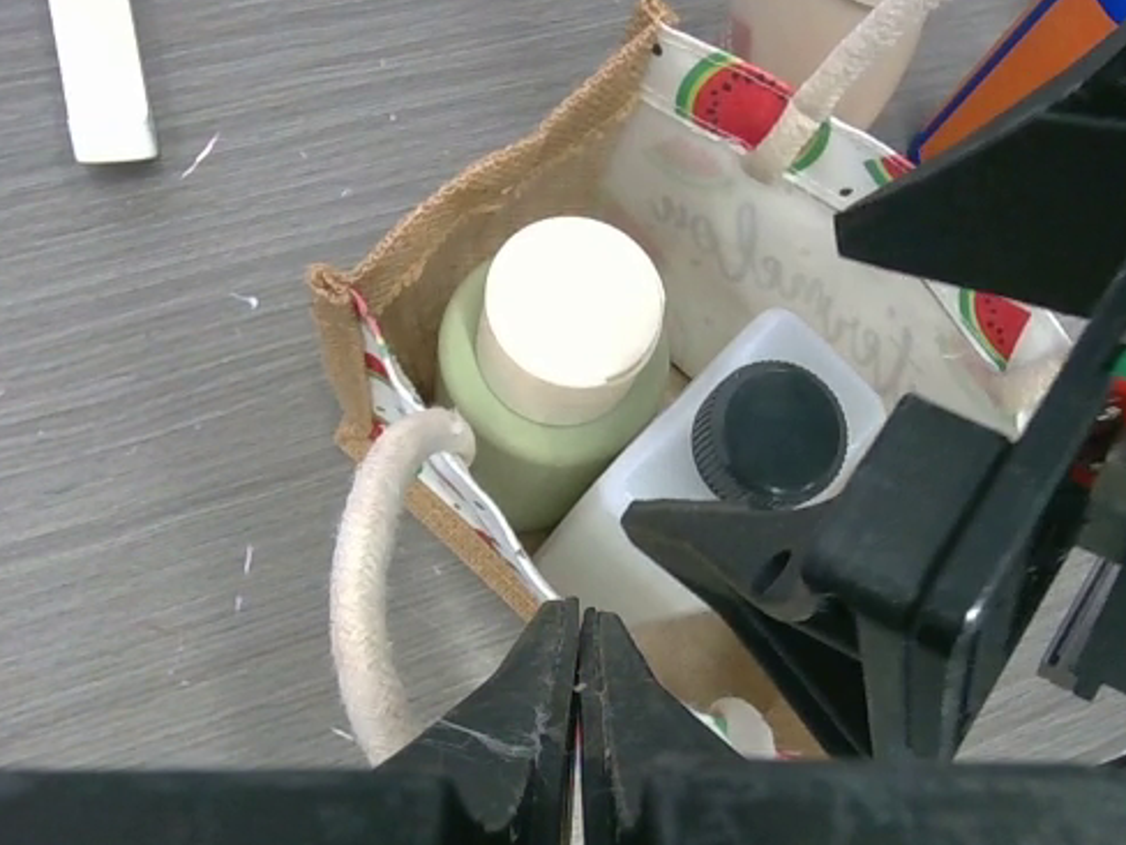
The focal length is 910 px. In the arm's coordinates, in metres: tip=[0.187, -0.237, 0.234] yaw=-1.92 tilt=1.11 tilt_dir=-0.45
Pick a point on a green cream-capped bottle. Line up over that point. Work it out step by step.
Green cream-capped bottle: pixel (554, 356)
Spot straight below the gripper: (477, 680)
Error right in the picture ≈ 0.005 m
Error up in the picture ≈ 0.074 m
Picture right, in the arm's axes = (cos(yaw), sin(yaw)) = (cos(-1.92), sin(-1.92)) = (-0.342, -0.940)
Picture up, in the arm's axes = (-sin(yaw), cos(yaw)) = (0.940, -0.342)
Move = error right × picture right + error up × picture up = 0.005 × (-0.342, -0.940) + 0.074 × (0.940, -0.342) = (0.068, -0.030) m
Target = tip + move = (0.187, -0.237) + (0.068, -0.030) = (0.255, -0.267) m
Length of the move = √(0.068² + (-0.030)²) = 0.074 m
Lined up before the move (within 0.02 m)? 0.074 ≥ 0.02, so no
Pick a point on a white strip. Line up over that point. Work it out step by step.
White strip: pixel (109, 114)
Spot straight below the gripper: (477, 680)
Error right in the picture ≈ -0.154 m
Error up in the picture ≈ 0.214 m
Picture right, in the arm's axes = (cos(yaw), sin(yaw)) = (cos(-1.92), sin(-1.92)) = (-0.342, -0.940)
Picture up, in the arm's axes = (-sin(yaw), cos(yaw)) = (0.940, -0.342)
Move = error right × picture right + error up × picture up = -0.154 × (-0.342, -0.940) + 0.214 × (0.940, -0.342) = (0.254, 0.072) m
Target = tip + move = (0.187, -0.237) + (0.254, 0.072) = (0.441, -0.165) m
Length of the move = √(0.254² + 0.072²) = 0.264 m
Lined up before the move (within 0.02 m)? 0.264 ≥ 0.02, so no
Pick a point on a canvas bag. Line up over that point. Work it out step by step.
Canvas bag: pixel (637, 151)
Spot straight below the gripper: (477, 680)
Error right in the picture ≈ 0.040 m
Error up in the picture ≈ 0.171 m
Picture right, in the arm's axes = (cos(yaw), sin(yaw)) = (cos(-1.92), sin(-1.92)) = (-0.342, -0.940)
Picture up, in the arm's axes = (-sin(yaw), cos(yaw)) = (0.940, -0.342)
Move = error right × picture right + error up × picture up = 0.040 × (-0.342, -0.940) + 0.171 × (0.940, -0.342) = (0.147, -0.096) m
Target = tip + move = (0.187, -0.237) + (0.147, -0.096) = (0.334, -0.333) m
Length of the move = √(0.147² + (-0.096)²) = 0.176 m
Lined up before the move (within 0.02 m)? 0.176 ≥ 0.02, so no
